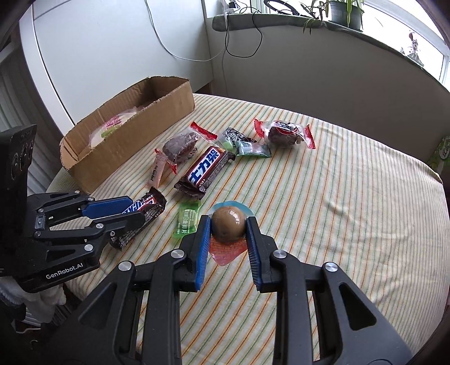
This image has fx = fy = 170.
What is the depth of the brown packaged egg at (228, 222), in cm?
11.9
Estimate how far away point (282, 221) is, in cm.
16.8
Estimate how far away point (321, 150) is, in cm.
22.0
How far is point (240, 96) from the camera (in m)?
0.716
